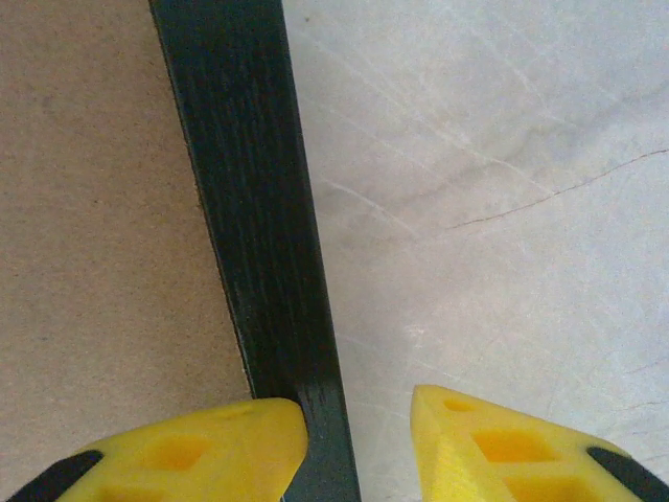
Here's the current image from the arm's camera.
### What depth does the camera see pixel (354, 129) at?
8.2 centimeters.

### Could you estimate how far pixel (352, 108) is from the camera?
8.0 centimeters.

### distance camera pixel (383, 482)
12.0 centimeters.

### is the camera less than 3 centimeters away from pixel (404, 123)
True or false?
False.

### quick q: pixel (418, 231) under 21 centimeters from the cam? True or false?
True.

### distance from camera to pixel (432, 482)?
7.8 centimeters.

